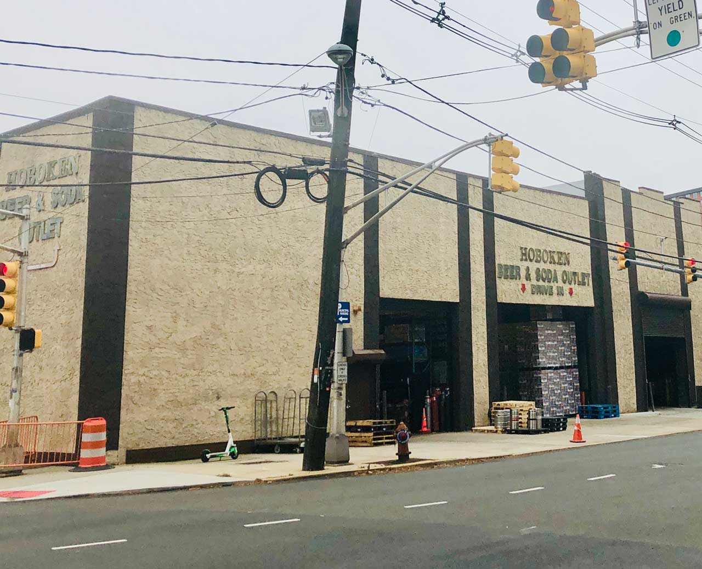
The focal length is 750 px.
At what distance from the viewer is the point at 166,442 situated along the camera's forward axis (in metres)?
19.5

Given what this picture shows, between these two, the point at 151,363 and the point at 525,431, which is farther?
the point at 525,431

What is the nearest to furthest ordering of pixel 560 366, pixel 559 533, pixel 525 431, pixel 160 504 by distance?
1. pixel 559 533
2. pixel 160 504
3. pixel 525 431
4. pixel 560 366

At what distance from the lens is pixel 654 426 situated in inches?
1086

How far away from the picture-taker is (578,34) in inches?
360

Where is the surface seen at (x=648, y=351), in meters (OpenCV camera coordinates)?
(16.17, 3.62, 40.53)

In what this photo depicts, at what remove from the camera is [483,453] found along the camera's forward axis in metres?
19.8

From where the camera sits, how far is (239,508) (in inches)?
445

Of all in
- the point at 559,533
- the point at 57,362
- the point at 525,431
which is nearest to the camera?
the point at 559,533

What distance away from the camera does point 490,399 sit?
28453 mm

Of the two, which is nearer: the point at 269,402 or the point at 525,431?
the point at 269,402

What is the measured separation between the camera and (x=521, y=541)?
8.45 meters

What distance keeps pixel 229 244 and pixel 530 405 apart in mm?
12750

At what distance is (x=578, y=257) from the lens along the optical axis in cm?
3359

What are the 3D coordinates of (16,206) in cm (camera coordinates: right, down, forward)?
(-954, -223, 2128)

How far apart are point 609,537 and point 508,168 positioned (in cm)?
848

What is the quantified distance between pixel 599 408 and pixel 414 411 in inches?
324

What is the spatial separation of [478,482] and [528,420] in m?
12.8

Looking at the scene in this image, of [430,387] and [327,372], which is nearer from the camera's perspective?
[327,372]

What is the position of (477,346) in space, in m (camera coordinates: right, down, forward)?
(4.82, 2.34, 28.34)

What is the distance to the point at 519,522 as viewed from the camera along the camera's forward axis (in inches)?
379

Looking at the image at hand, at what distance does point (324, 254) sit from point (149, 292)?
5801 millimetres

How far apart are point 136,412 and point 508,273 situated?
16.6 metres
